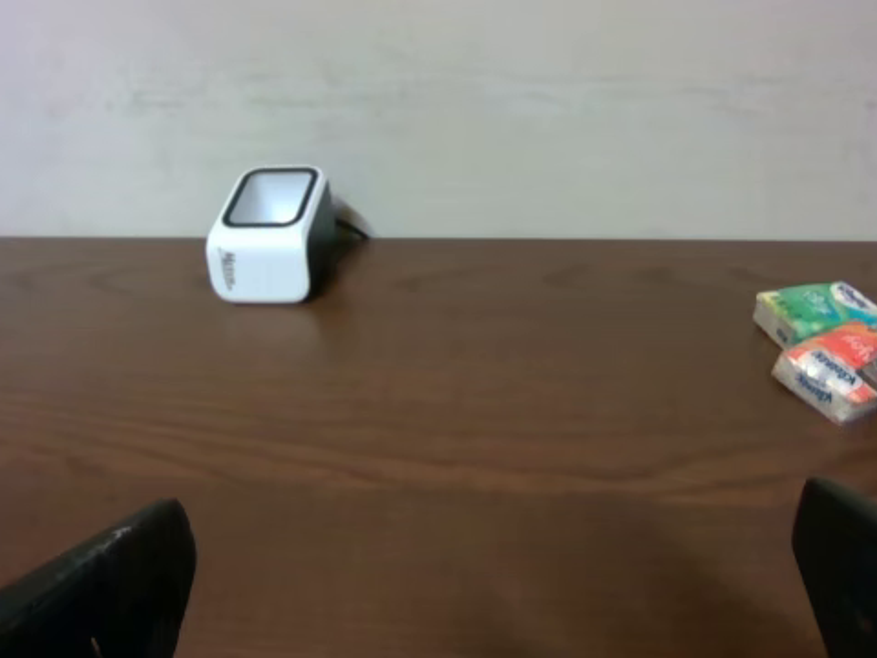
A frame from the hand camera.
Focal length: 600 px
the green packet at <799, 311> lateral displacement - Right by 227 millimetres.
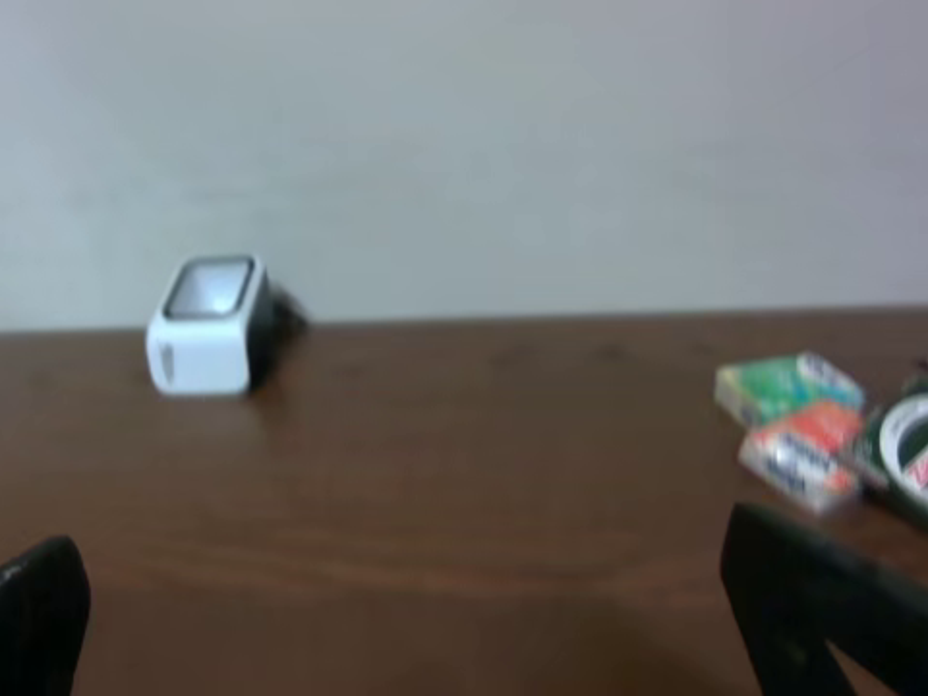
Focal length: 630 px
the green packet at <766, 387> lateral displacement - Right by 255 millimetres.
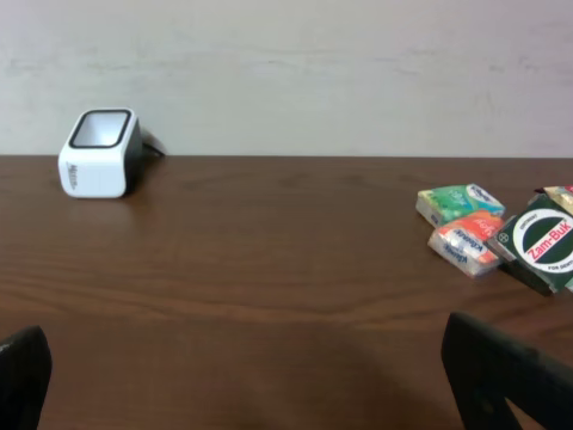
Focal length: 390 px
the green packet at <445, 203> lateral displacement - Right by 227 millimetres.
